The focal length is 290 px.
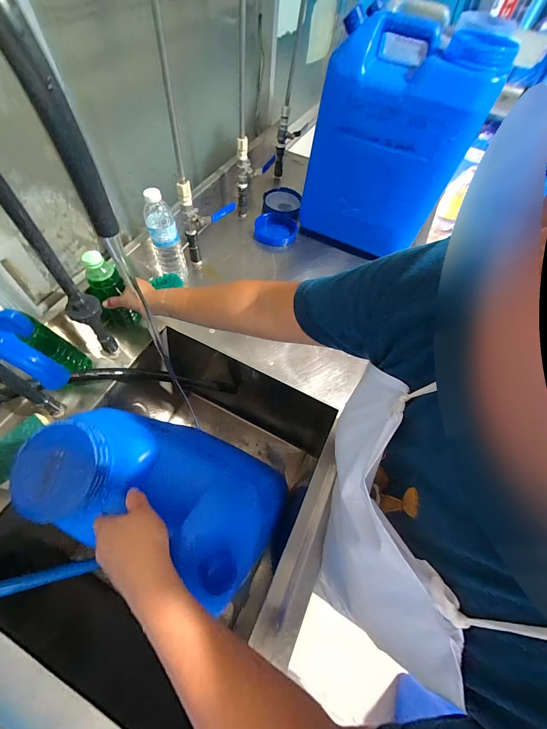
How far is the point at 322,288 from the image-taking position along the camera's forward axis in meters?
0.330

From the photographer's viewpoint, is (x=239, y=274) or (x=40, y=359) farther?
(x=239, y=274)

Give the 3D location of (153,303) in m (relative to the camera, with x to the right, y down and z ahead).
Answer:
(-0.213, -0.108, 0.502)

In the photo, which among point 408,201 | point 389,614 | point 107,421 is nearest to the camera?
point 389,614

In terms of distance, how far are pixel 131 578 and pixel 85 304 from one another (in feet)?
1.322

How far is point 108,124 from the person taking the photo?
33.43 inches

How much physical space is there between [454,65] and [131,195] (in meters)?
0.691

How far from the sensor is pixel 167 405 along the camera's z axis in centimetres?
87.4

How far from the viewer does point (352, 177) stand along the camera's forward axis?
66.7 centimetres

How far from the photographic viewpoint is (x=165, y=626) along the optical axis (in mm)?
246

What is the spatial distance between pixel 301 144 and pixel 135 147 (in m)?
0.645

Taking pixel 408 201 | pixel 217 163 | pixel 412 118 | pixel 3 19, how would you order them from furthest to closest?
pixel 217 163 > pixel 408 201 > pixel 412 118 > pixel 3 19

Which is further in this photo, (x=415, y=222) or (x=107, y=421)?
(x=415, y=222)

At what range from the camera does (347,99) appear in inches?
22.51

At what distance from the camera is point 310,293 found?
0.342m

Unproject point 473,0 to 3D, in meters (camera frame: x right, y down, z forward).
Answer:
(0.775, -1.414, 1.106)

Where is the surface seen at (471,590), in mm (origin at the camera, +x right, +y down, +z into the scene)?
(120, 137, 179)

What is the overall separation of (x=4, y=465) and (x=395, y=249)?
95.4 centimetres

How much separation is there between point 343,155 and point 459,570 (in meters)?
0.751

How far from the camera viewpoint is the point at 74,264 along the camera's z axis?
0.652m

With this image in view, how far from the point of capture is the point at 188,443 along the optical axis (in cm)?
46.7

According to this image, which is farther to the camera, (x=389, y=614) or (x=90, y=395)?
(x=90, y=395)

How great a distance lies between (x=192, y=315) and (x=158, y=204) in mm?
262
